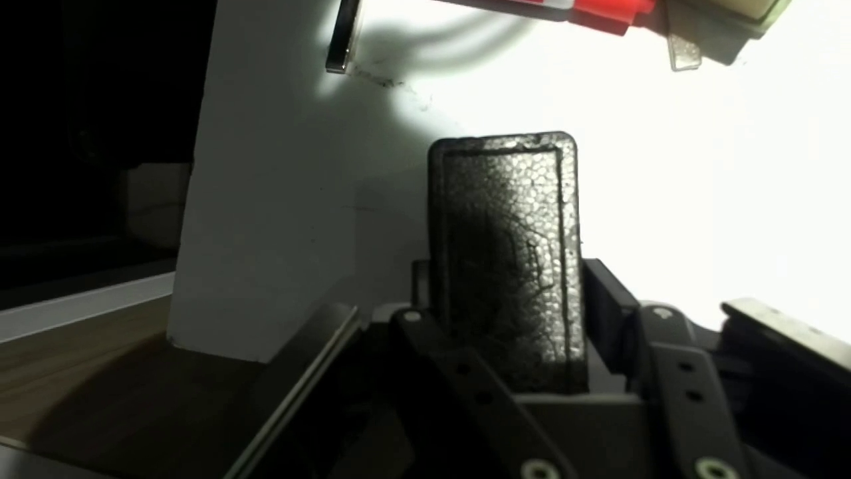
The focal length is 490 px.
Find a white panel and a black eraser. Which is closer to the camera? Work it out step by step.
White panel: at (699, 199), depth: about 18.3 cm
Black eraser: at (508, 265), depth: about 14.5 cm
Comparison: 14.5 < 18.3
Answer: black eraser
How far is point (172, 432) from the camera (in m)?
0.452
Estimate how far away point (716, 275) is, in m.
0.181
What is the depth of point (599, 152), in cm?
19.1
